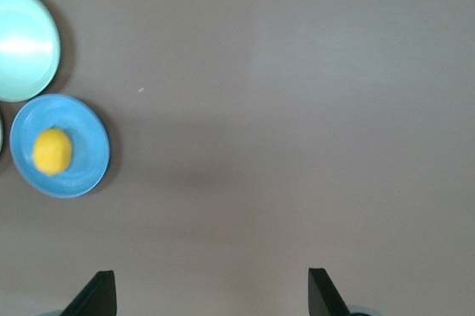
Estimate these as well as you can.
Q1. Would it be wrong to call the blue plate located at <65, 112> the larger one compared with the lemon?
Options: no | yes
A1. no

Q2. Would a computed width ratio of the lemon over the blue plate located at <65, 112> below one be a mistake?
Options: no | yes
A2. no

